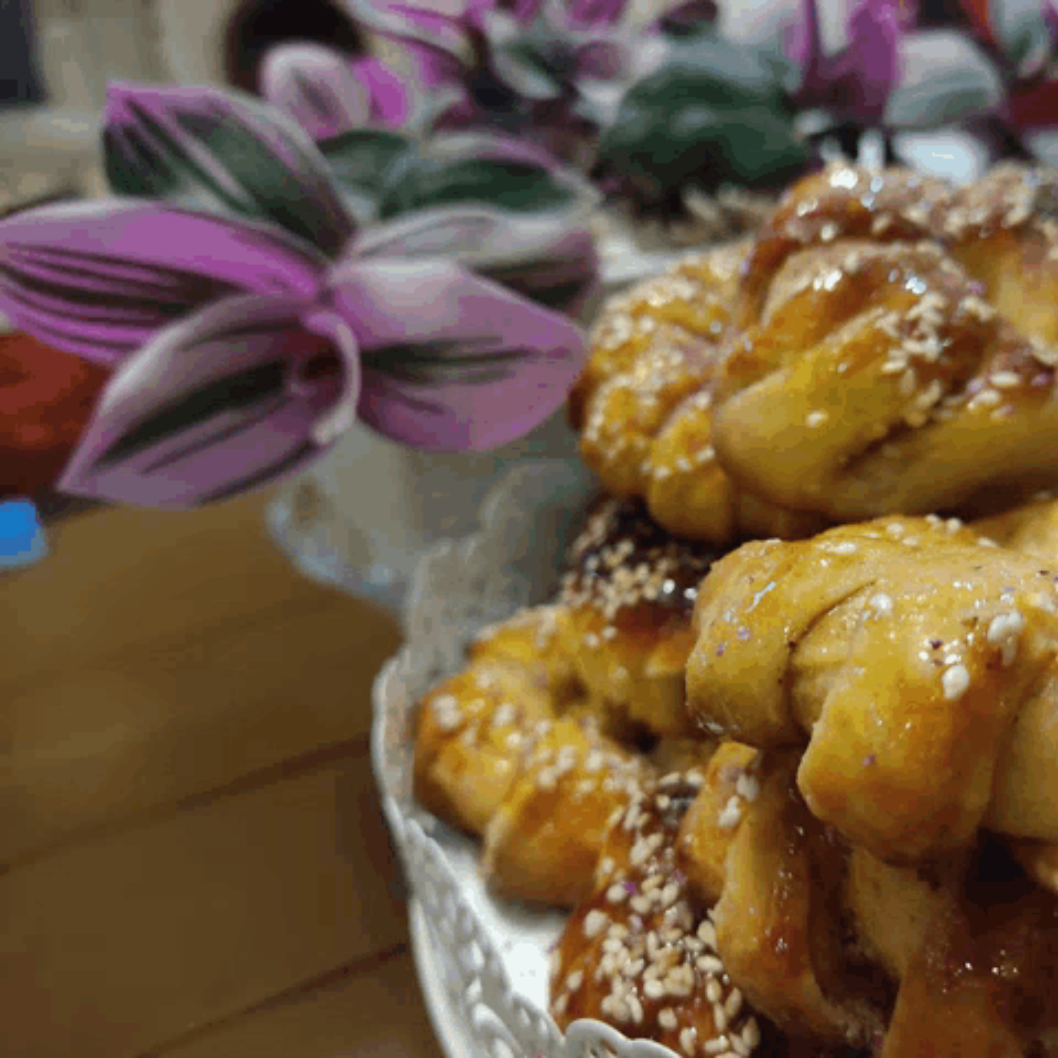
The dark green leaf at <221, 159> is roughly 2.0 cm across.
Depth comparison of the dark green leaf at <221, 159> and the golden brown pastry at <869, 360>: the farther is the dark green leaf.
